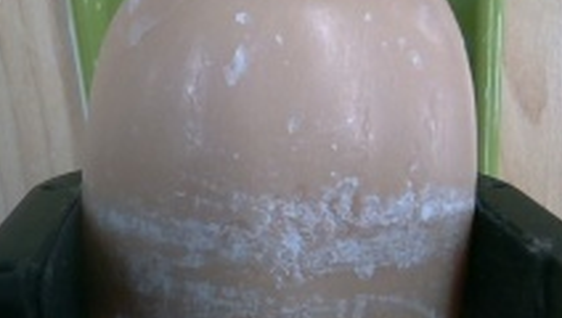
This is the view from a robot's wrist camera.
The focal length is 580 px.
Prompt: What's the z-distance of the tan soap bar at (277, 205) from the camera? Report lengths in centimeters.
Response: 6.2 cm

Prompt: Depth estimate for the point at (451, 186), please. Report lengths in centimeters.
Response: 6.9 cm

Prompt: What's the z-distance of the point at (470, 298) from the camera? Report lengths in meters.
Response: 0.080 m

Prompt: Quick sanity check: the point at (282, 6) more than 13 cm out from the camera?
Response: no

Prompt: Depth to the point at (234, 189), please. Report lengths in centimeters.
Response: 6.1 cm

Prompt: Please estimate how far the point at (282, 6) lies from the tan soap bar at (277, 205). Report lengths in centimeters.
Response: 2.1 cm

